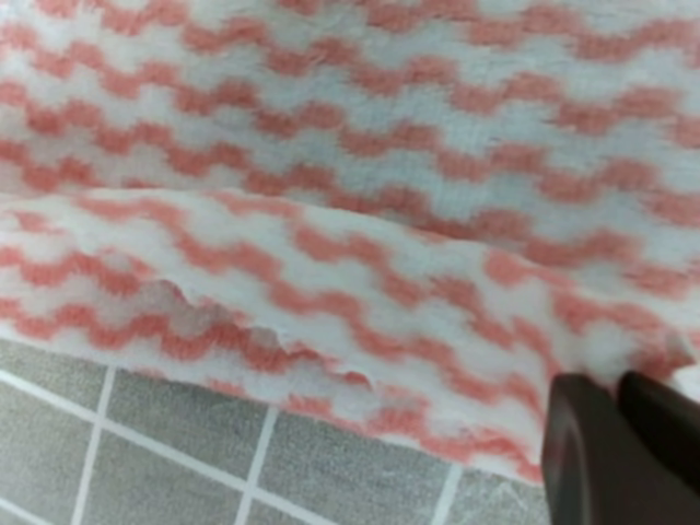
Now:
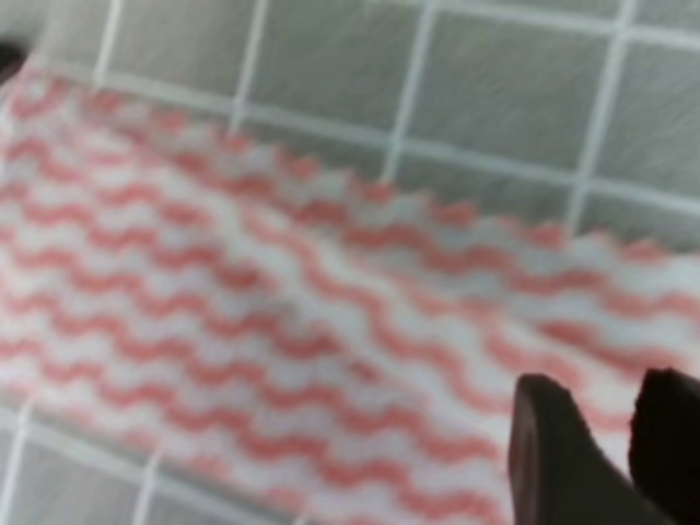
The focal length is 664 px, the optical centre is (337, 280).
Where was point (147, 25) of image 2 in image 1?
out of view
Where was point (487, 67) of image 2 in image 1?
out of view
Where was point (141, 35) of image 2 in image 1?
out of view
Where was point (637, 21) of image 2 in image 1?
out of view
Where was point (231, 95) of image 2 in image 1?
out of view
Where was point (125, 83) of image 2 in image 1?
out of view
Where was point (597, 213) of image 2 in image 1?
out of view
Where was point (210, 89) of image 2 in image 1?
out of view
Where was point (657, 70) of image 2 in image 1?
out of view
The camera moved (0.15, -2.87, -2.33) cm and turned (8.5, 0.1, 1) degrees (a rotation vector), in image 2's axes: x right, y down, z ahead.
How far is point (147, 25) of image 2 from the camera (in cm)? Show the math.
Match in image 1: out of view, so can't triangulate
Depth ≈ 20.2 cm
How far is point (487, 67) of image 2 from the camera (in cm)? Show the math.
Match in image 1: out of view, so can't triangulate
Depth ≈ 17.5 cm
